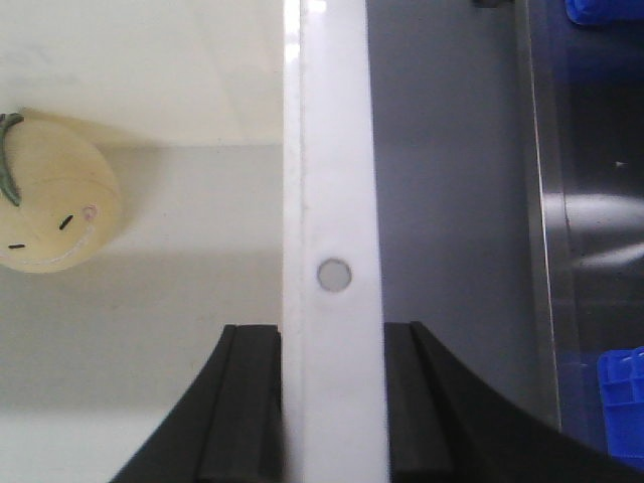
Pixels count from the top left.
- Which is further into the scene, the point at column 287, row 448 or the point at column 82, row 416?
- the point at column 82, row 416
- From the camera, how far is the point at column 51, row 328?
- about 32.6 cm
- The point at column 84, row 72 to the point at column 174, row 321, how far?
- about 15.6 cm
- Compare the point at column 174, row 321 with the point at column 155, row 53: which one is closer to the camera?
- the point at column 155, row 53
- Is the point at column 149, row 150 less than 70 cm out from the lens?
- yes
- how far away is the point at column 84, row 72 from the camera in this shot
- about 26.7 cm
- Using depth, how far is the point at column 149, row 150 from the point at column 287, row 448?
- about 33.6 cm
